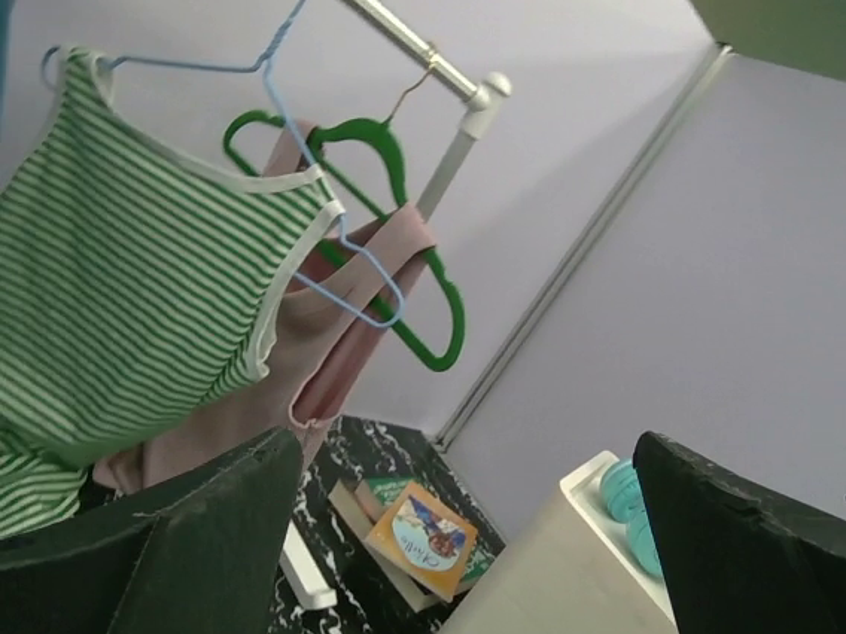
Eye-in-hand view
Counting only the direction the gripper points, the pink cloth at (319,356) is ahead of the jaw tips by 26 cm.
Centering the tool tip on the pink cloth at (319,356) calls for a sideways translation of 14 cm to the left.
